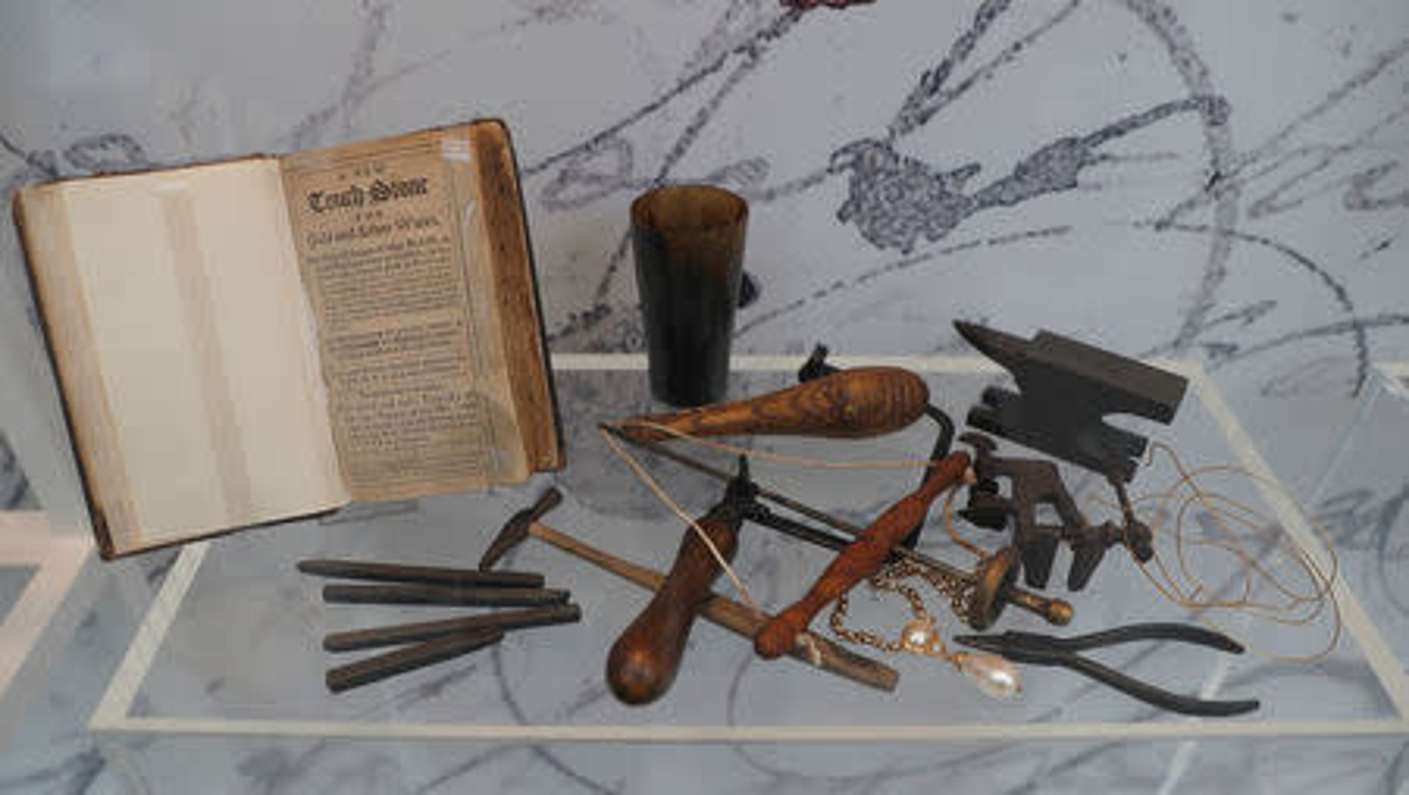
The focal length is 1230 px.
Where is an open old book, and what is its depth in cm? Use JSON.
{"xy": [292, 330], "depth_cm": 55.4}
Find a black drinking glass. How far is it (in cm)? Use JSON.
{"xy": [690, 286], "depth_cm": 59.1}
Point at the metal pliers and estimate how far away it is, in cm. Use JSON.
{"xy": [1113, 677], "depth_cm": 55.2}
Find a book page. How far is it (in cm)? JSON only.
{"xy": [189, 348], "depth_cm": 54.8}
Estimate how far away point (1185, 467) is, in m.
0.671
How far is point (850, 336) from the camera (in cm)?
74.3
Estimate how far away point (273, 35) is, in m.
0.628
